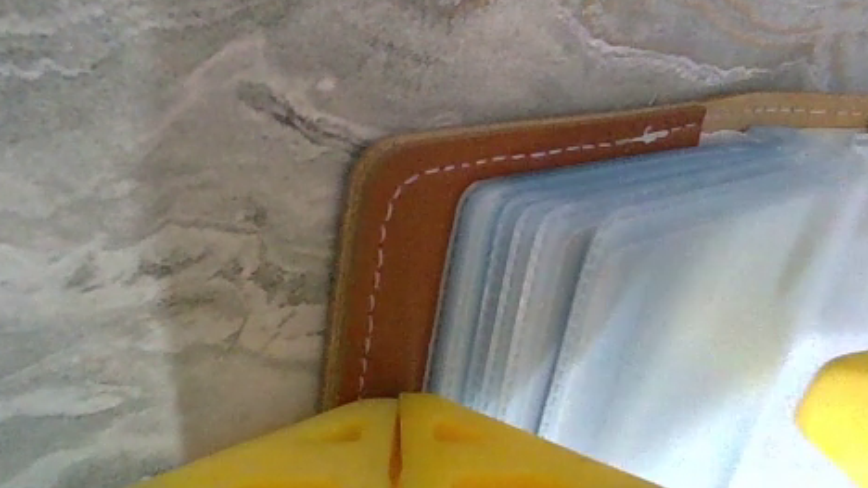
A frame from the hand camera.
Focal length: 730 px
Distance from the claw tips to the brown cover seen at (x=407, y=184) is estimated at 1.4 inches.
